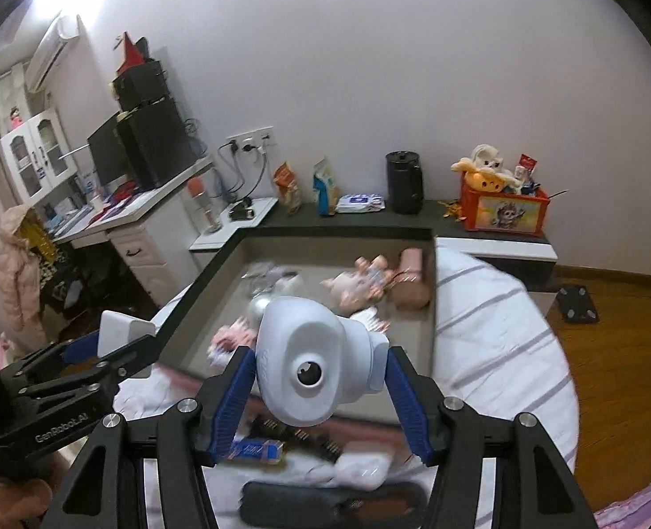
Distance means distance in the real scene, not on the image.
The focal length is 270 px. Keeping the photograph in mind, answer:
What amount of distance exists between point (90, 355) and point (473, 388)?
13.09 inches

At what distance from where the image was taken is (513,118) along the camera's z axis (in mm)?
771

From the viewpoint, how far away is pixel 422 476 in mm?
157

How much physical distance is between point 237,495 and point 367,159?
1143 millimetres

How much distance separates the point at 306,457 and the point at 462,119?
113.4 cm

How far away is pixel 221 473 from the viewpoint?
18.1cm

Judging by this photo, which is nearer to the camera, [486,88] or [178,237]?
[486,88]

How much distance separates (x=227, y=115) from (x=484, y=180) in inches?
43.09

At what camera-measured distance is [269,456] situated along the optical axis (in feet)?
0.604

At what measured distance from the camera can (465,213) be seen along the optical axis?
3.027ft

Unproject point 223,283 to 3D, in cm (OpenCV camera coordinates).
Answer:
(-14.4, 2.5, 36.8)

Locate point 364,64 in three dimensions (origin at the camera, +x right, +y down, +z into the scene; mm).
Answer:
(151, -760, 825)

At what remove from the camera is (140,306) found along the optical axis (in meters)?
1.549

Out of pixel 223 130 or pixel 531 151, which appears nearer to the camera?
pixel 531 151

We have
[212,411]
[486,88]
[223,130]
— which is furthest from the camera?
[223,130]

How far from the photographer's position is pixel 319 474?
0.175 metres

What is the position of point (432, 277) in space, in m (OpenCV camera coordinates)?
(0.110, 0.012, 0.265)

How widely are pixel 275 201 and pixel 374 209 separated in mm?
482

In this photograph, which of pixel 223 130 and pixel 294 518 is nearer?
pixel 294 518

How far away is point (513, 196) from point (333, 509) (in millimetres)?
983

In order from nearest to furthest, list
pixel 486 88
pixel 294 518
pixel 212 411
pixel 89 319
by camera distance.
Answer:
pixel 212 411
pixel 294 518
pixel 486 88
pixel 89 319

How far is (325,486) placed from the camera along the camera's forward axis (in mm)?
164

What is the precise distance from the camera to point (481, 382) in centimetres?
20.7
